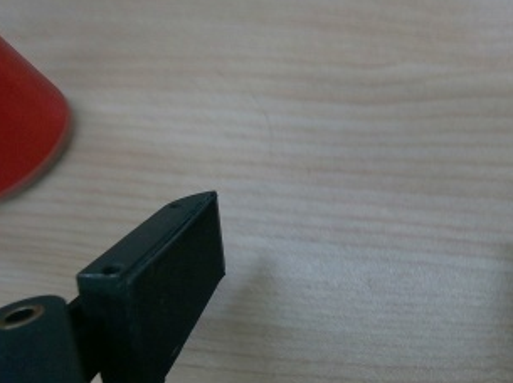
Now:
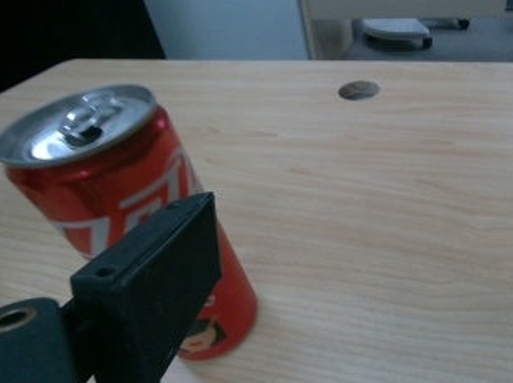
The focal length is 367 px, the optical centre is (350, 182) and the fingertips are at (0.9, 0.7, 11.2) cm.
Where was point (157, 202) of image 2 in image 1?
out of view
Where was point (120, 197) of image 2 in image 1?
out of view
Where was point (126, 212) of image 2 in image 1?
out of view
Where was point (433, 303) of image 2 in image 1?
[364, 94]
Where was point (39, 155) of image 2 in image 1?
out of view
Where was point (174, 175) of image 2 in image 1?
out of view
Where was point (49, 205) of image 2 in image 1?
out of view
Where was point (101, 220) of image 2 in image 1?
out of view
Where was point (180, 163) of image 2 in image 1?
out of view
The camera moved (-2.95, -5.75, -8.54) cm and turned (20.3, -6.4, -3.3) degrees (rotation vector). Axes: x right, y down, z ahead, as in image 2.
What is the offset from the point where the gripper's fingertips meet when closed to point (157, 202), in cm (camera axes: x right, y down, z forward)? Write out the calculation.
Same point in image 1: out of view, so can't triangulate
Depth: about 13.9 cm
Right of the camera = (x - centre x) * depth / focal length = (157 - 350) * 13.9 / 367 = -7.3 cm
Down from the camera = (y - centre y) * depth / focal length = (202 - 182) * 13.9 / 367 = 0.8 cm
Offset = (right, down, depth) - fingertips = (-7.3, 0.8, 13.9) - (0.9, 0.7, 11.2) = (-8.2, 0.1, 2.7) cm
If I closed now, would that point be between the fingertips? no
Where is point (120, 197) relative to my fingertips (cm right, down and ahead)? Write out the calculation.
Same point in image 1: out of view, so can't triangulate
Depth: about 12.8 cm
Right of the camera = (x - centre x) * depth / focal length = (120 - 350) * 12.8 / 367 = -8.0 cm
Down from the camera = (y - centre y) * depth / focal length = (197 - 182) * 12.8 / 367 = 0.5 cm
Offset = (right, down, depth) - fingertips = (-8.0, 0.5, 12.8) - (0.9, 0.7, 11.2) = (-8.9, -0.2, 1.6) cm
If I closed now, would that point be between the fingertips? no
